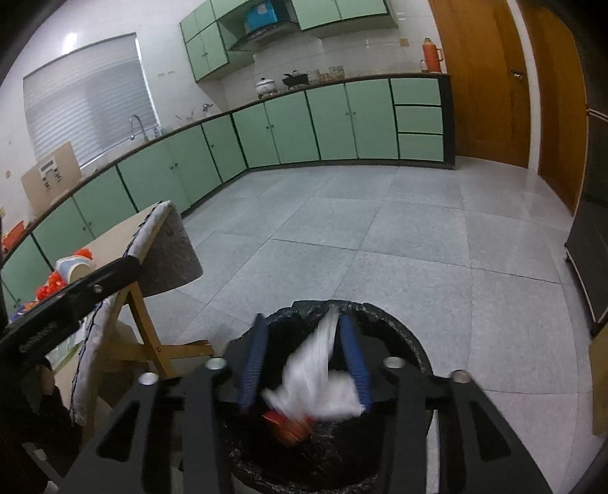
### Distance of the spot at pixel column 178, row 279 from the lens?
Estimated at 0.65 metres.

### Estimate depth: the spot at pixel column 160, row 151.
Around 1.56 metres.

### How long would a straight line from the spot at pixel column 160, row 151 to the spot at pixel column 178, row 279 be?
About 1.58 metres, straight-line.

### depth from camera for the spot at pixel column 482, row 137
About 1.54 metres.

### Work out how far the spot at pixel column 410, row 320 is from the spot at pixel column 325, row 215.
Roughly 0.80 metres in a straight line.

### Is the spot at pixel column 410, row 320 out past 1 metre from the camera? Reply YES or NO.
NO.

